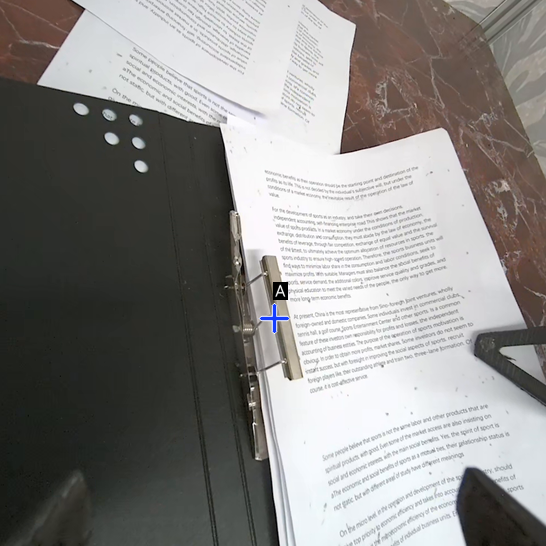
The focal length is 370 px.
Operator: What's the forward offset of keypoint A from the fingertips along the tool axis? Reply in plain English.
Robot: 12.0 centimetres more.
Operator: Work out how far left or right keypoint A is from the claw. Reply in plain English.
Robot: Close to 0.4 centimetres to the right.
